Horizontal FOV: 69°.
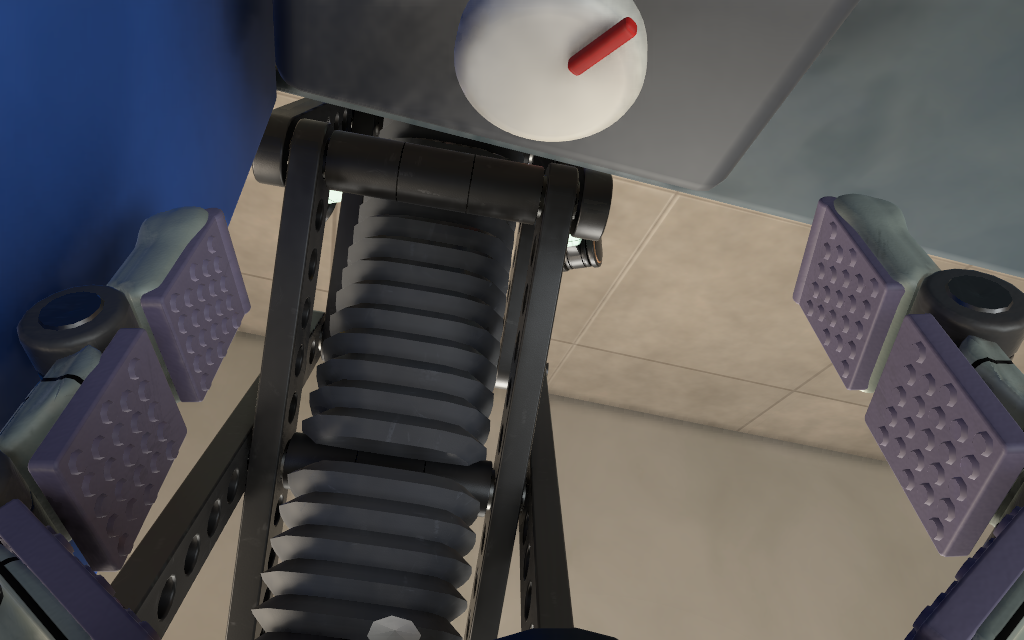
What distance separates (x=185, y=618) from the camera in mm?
1612

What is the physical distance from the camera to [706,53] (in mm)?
159

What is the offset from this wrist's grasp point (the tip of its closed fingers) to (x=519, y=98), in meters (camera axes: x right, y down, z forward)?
(0.000, -0.029, 0.001)

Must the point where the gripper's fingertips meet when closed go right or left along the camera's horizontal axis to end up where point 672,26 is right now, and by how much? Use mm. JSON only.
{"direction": "right", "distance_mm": 32}

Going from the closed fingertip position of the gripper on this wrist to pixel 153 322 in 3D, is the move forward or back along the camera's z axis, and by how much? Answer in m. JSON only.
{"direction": "back", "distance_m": 0.026}

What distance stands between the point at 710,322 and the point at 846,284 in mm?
1607

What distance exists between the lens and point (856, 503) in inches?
84.82

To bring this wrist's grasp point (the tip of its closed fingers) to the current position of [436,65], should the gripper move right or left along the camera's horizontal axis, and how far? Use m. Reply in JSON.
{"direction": "left", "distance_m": 0.019}

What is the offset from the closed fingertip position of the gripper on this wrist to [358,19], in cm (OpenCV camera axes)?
(-3.5, -5.2, 2.1)

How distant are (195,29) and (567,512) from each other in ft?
6.17

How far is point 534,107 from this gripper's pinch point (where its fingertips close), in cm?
2.8

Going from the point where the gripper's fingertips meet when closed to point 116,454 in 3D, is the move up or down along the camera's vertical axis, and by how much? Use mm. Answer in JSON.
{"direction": "down", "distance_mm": 31}

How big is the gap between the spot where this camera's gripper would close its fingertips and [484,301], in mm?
491

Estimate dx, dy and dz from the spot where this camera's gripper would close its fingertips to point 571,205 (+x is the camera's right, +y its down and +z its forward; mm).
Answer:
(41, -70, 394)

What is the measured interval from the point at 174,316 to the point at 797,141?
0.646 feet

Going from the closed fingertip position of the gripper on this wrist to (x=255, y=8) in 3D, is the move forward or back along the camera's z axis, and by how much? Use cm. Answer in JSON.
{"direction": "forward", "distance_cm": 5.3}

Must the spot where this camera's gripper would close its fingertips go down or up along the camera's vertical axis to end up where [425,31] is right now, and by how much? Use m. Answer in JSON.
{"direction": "up", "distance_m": 0.050}

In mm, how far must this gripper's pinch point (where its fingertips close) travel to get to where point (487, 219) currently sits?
523

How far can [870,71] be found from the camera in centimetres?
21.1

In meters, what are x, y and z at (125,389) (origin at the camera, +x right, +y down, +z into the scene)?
(-0.052, 0.009, 0.100)
